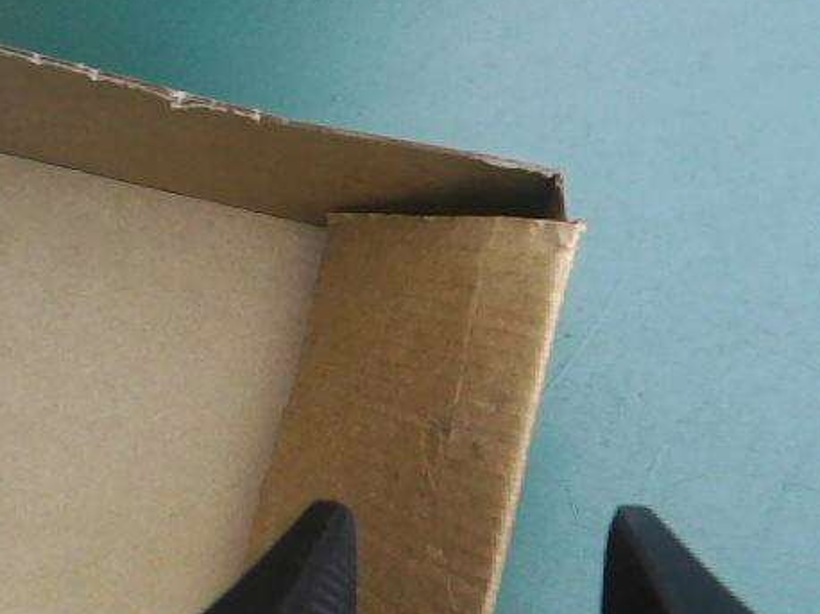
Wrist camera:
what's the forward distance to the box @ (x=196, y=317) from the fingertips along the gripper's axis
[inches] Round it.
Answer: 6
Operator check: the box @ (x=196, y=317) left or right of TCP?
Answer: left
